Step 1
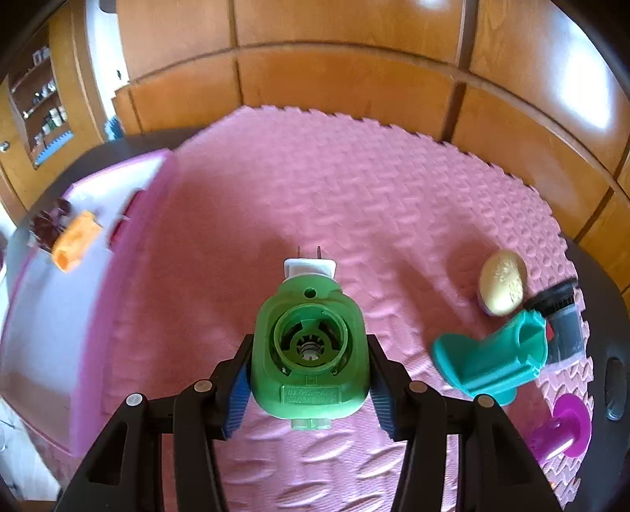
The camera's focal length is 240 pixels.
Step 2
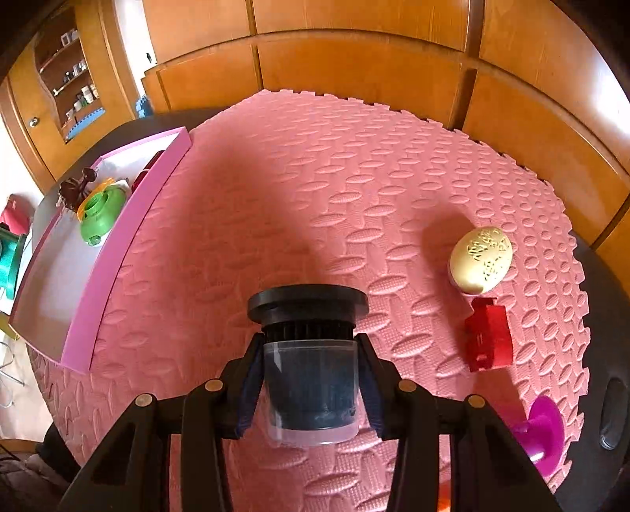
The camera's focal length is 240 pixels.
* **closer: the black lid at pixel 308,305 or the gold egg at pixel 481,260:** black lid
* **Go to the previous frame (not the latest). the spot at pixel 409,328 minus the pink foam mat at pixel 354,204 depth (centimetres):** -6.2
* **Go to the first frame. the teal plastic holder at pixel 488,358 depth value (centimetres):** 9.8
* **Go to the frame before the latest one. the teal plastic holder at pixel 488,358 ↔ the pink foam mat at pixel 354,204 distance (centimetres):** 16.1
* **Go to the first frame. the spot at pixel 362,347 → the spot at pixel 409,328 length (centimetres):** 6.3
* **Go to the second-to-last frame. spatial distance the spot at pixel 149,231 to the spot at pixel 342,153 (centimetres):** 22.5
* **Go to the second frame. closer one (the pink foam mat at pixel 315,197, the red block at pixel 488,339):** red block
